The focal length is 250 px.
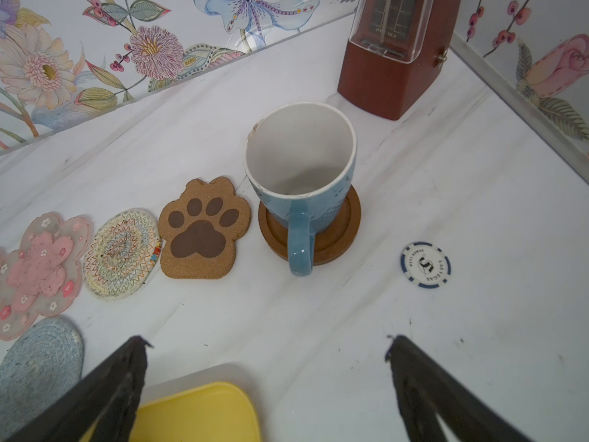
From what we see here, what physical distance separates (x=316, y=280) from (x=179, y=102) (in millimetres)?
343

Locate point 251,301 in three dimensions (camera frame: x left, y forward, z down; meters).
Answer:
(0.046, 0.251, 0.075)

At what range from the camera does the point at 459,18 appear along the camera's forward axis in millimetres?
411

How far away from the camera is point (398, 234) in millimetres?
262

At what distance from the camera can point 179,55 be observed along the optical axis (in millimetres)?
411

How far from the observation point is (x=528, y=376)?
0.694 ft

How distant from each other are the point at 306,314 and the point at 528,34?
1.374ft

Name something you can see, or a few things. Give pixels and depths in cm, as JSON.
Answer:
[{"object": "poker chip", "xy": [425, 263], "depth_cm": 24.7}, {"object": "paw-print coaster", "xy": [201, 229], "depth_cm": 28.2}, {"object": "woven coaster", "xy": [122, 252], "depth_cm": 28.1}, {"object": "grey coaster", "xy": [35, 375], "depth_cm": 23.8}, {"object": "dark wooden coaster", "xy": [341, 233], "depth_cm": 25.8}, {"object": "metronome", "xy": [391, 57], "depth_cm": 26.5}]

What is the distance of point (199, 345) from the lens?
24.0cm

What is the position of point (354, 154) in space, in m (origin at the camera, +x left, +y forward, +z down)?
(-0.039, 0.169, -0.042)

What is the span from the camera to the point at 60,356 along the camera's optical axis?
24.2cm

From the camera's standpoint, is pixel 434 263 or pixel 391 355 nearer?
pixel 391 355

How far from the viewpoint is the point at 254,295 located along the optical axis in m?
0.253

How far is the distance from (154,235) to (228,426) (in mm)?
201

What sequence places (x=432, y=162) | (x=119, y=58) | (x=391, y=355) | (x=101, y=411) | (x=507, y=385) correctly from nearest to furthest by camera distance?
(x=101, y=411), (x=391, y=355), (x=507, y=385), (x=432, y=162), (x=119, y=58)

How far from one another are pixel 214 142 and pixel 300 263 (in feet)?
0.805

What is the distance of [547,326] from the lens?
22.2 cm
